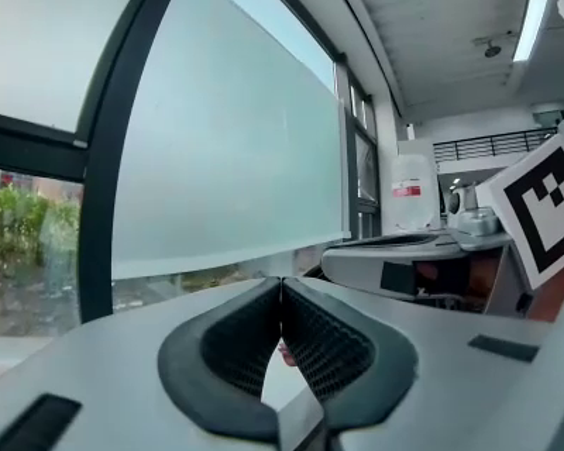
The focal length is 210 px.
From where the picture was taken, the spot at pixel (112, 79) is about 36 cm away.
The estimated depth of the spot at pixel (286, 186) from the camera is 116 cm.
The spot at pixel (453, 102) is farther from the camera than the spot at pixel (406, 4) by 159 cm.
In camera coordinates, the spot at pixel (160, 155) has a depth of 61 cm.
The range from the camera to the spot at pixel (343, 167) is 176 cm.
